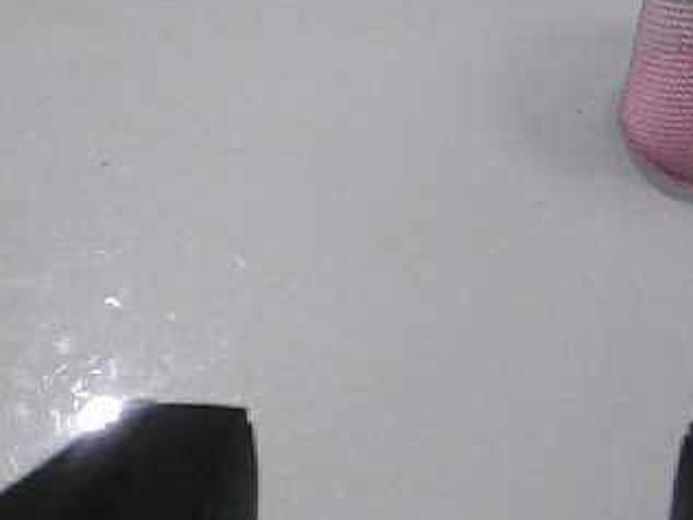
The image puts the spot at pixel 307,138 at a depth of 0.445m.
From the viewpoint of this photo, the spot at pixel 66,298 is 0.409m away.
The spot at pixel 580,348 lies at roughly 0.379m from the camera.
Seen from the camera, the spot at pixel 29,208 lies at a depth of 0.435m.
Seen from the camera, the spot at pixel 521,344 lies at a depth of 0.382m.
